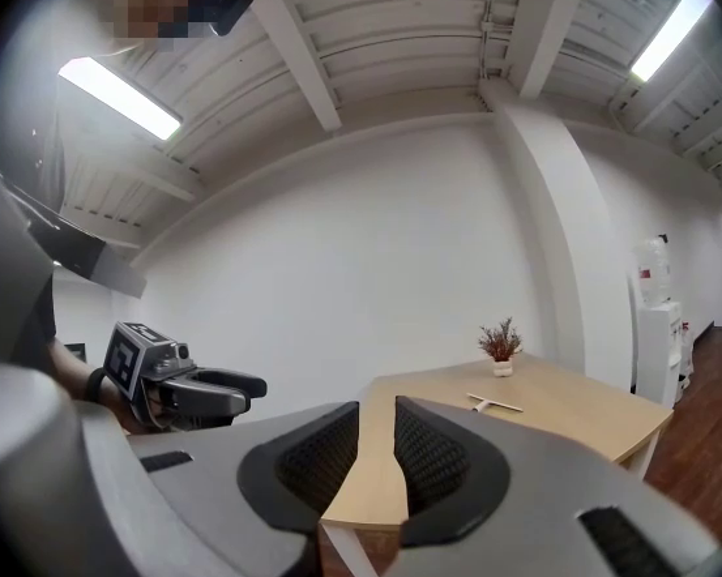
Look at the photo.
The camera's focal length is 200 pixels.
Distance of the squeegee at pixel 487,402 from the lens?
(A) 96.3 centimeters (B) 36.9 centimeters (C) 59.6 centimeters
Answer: C
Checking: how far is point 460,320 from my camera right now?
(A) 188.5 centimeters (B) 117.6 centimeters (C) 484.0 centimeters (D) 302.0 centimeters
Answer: B
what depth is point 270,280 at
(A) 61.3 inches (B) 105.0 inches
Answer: A
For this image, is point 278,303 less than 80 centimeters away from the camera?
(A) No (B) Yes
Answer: A
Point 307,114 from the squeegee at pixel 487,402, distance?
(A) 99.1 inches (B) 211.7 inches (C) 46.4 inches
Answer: A
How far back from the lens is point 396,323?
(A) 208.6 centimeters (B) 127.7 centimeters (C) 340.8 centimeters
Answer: B
